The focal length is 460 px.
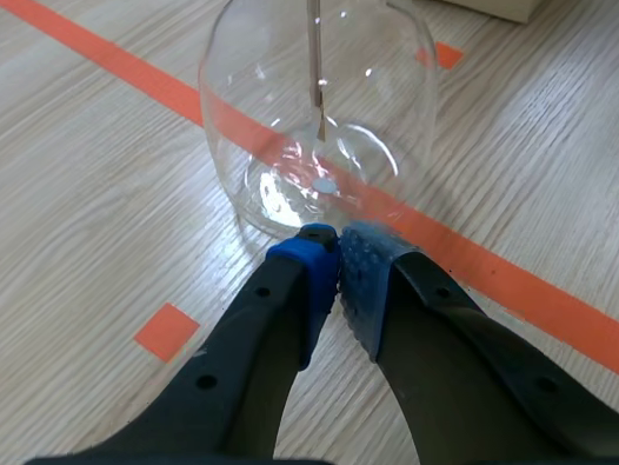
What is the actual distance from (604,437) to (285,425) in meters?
0.117

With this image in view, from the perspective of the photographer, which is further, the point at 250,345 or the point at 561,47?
the point at 561,47

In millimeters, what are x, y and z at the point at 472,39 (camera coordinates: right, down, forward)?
(97, -115, 272)

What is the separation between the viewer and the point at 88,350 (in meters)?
0.185

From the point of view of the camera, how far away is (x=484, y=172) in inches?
8.58

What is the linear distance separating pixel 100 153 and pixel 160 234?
69mm

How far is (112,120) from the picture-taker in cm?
25.8

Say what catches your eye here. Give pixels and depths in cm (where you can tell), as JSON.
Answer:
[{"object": "thin rod", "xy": [312, 40]}, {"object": "electroscope flask", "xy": [317, 110]}, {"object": "wooden table", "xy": [64, 144], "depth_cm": 25.1}]

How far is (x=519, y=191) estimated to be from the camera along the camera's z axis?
0.691 ft

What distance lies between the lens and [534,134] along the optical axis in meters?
0.228

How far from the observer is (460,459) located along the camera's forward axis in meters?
0.089

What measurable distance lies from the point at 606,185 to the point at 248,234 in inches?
6.42

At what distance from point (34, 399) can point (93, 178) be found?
11.0 centimetres

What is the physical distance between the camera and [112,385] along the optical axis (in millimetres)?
176

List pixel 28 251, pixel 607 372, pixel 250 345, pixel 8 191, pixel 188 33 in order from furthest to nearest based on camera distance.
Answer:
1. pixel 188 33
2. pixel 8 191
3. pixel 28 251
4. pixel 607 372
5. pixel 250 345

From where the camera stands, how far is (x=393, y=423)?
162 millimetres

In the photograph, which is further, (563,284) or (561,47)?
(561,47)

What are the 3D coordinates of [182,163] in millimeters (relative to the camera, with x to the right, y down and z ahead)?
(-65, -36, 236)
